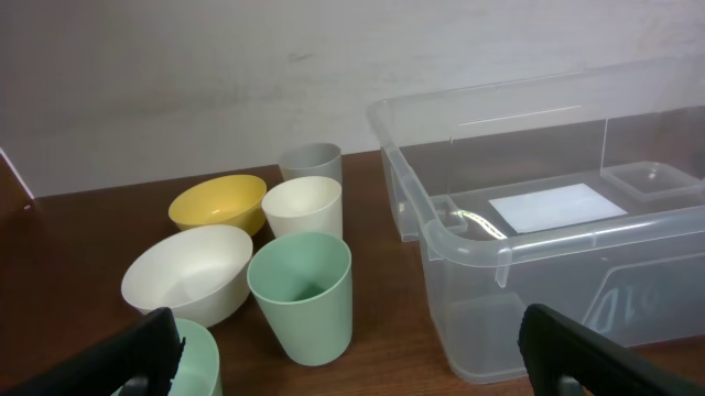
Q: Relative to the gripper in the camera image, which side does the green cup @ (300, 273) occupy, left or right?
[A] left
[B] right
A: [A]
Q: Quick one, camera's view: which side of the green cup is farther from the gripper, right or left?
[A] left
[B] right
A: [A]
